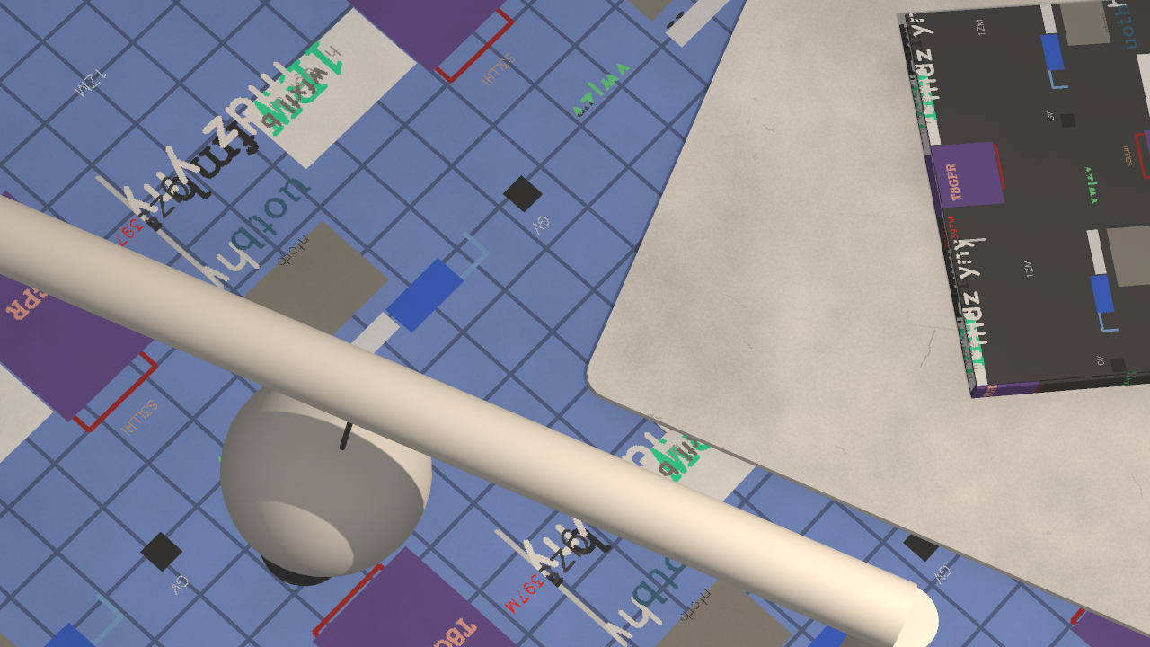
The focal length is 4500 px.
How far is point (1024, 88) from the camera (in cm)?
154.1
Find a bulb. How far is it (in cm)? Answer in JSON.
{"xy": [318, 490], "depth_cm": 118.5}
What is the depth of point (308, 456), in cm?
118.5
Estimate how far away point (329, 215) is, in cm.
149.4
